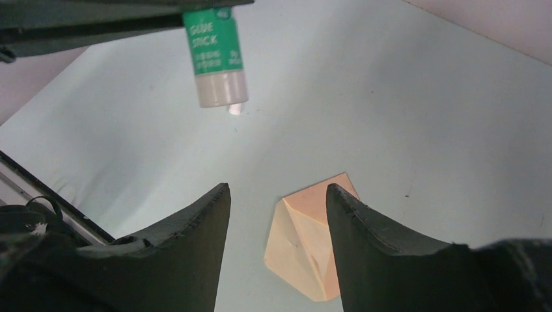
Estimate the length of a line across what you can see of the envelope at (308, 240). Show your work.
Physical size ≈ 16.3 cm
Edge pixels: (299, 290), (319, 183)
Apparent size = sqrt((319 - 299)^2 + (290 - 183)^2) = 109 px
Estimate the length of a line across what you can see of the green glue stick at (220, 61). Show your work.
Physical size ≈ 1.8 cm
Edge pixels: (193, 66), (240, 58)
Apparent size = sqrt((240 - 193)^2 + (66 - 58)^2) = 48 px
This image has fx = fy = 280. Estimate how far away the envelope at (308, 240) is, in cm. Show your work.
Depth = focal length * physical size / apparent size = 280 * 16.3 / 109 = 41.9 cm
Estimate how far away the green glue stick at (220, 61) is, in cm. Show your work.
Depth = focal length * physical size / apparent size = 280 * 1.8 / 48 = 10.5 cm
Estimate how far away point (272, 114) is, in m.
0.501
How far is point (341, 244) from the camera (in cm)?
11.5
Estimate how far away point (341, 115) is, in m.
0.501
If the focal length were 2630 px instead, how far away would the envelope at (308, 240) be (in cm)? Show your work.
Depth = focal length * physical size / apparent size = 2630 * 16.3 / 109 = 393.3 cm
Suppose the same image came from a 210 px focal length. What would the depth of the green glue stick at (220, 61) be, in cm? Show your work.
Depth = focal length * physical size / apparent size = 210 * 1.8 / 48 = 7.9 cm
